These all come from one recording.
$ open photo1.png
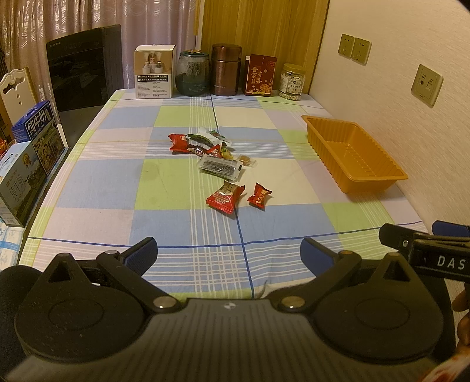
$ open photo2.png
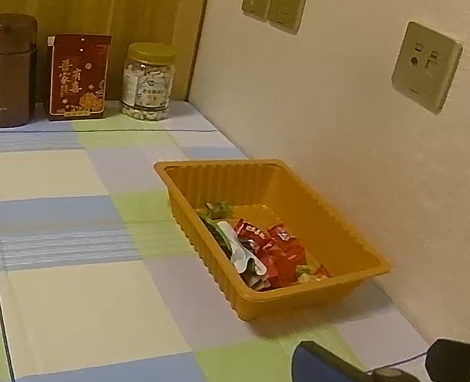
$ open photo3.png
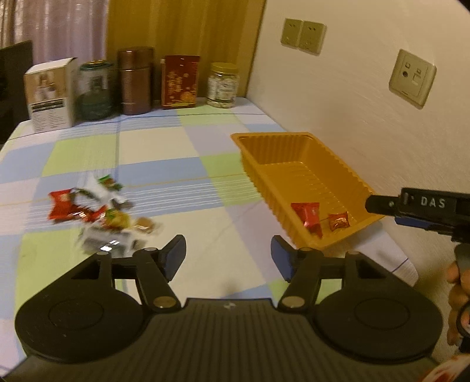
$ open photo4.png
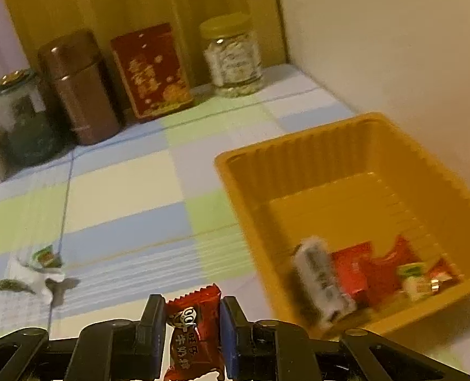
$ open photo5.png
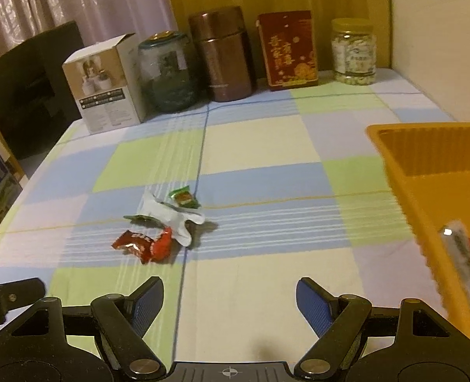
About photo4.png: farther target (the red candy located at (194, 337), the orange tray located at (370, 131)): The orange tray
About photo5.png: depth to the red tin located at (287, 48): 52.8 cm
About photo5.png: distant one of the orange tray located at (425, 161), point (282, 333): The orange tray located at (425, 161)
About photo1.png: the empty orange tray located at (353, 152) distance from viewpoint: 57.7 cm
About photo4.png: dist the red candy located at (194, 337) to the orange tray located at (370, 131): 39.9 cm
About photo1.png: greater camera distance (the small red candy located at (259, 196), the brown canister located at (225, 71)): The brown canister
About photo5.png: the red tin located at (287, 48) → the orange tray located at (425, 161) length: 35.0 cm
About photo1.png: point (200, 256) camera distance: 31.0 cm
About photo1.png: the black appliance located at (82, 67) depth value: 71.1 cm
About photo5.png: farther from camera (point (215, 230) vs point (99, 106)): Point (99, 106)
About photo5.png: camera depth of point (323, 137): 43.2 cm
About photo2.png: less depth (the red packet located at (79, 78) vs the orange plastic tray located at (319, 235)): The orange plastic tray
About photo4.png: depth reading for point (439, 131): 41.8 cm
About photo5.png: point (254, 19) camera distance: 56.8 cm
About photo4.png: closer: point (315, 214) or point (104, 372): Point (104, 372)
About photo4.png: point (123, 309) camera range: 38.1 cm
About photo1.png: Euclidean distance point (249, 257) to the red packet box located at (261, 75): 68.7 cm
